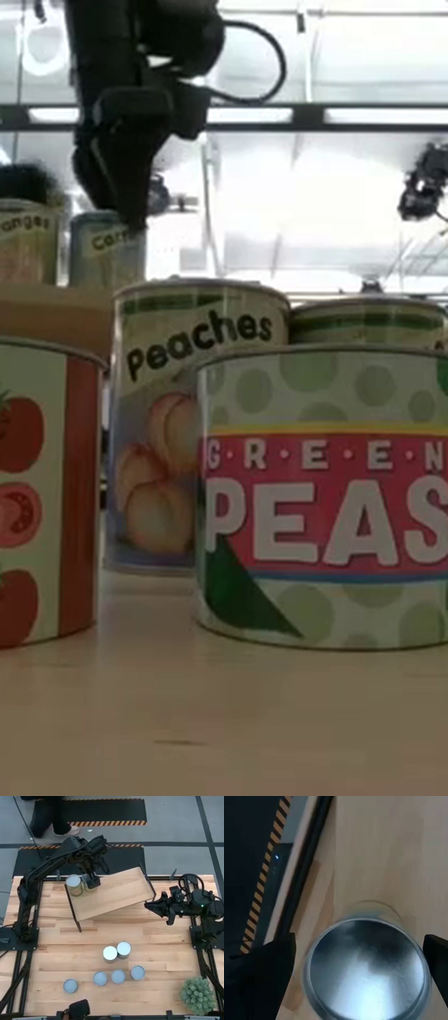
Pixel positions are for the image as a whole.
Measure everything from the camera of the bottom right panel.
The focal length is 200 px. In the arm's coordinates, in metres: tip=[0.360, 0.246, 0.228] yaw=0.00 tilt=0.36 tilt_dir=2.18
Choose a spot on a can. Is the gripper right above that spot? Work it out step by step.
Can: pixel (364, 963)
Going straight down, the gripper lands at: (364, 945)
Error right in the image ≈ 0.000 m
Error up in the image ≈ -0.009 m
Image right, in the arm's axes = (cos(yaw), sin(yaw)) = (cos(0.00), sin(0.00)) = (1.000, 0.000)
Image up, in the arm's axes = (-sin(yaw), cos(yaw)) = (0.000, 1.000)
Move = error right × image right + error up × image up = 0.000 × (1.000, 0.000) + (-0.009) × (0.000, 1.000) = (0.000, -0.009) m
Target = tip + move = (0.360, 0.246) + (0.000, -0.009) = (0.360, 0.237) m
Length of the move = √(0.000² + (-0.009)²) = 0.009 m
Lined up (within 0.02 m)? 0.009 < 0.02, so yes
